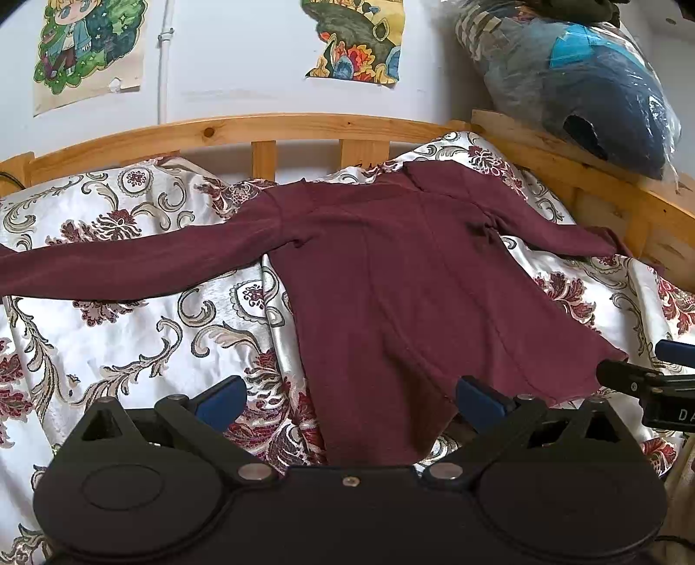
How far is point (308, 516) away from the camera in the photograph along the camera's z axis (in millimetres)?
47

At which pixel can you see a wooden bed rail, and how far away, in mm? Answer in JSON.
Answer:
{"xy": [304, 126], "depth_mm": 574}

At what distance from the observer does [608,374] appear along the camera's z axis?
0.158 meters

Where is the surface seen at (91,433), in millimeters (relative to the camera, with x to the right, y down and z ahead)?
(-74, 37, 64)

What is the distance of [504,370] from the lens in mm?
294

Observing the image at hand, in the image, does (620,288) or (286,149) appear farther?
(286,149)

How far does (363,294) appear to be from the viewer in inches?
14.72

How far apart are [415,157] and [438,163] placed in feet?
0.230

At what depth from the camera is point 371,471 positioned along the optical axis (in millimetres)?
61

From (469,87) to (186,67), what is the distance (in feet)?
2.439

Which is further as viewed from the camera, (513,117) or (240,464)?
(513,117)

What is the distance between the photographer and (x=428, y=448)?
21.6 cm

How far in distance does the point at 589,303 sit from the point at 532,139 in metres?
0.466

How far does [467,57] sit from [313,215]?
0.719m

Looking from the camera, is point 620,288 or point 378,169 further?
point 378,169

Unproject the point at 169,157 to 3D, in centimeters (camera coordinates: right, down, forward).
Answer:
(-32.7, -25.8, 48.0)

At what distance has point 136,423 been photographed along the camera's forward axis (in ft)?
0.252

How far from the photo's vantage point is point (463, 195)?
21.02 inches

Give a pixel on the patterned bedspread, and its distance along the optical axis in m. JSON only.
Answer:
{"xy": [130, 330], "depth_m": 0.278}
